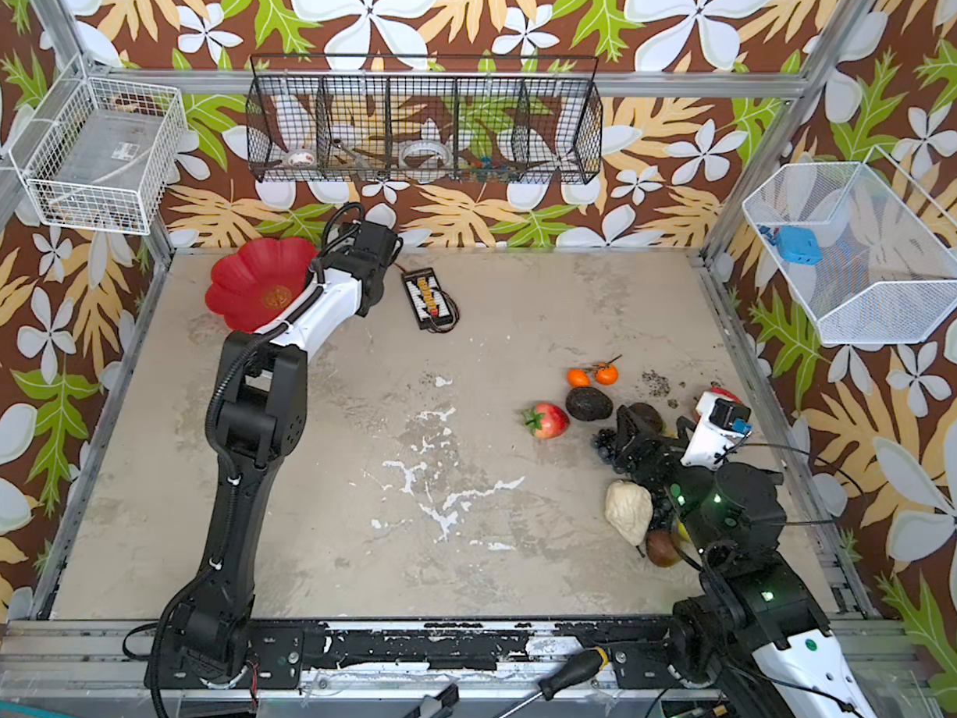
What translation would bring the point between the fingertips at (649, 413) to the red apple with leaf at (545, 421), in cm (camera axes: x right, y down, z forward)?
-10.7, 4.0, 14.8
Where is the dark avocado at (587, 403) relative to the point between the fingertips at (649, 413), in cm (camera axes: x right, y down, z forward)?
-3.4, 1.4, 16.1
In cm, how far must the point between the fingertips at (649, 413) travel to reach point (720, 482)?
20.4
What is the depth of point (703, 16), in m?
0.88
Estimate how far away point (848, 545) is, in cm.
89.2
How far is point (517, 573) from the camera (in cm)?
83.3
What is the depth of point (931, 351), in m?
0.73
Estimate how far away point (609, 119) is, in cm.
101.5
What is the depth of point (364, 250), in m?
0.86
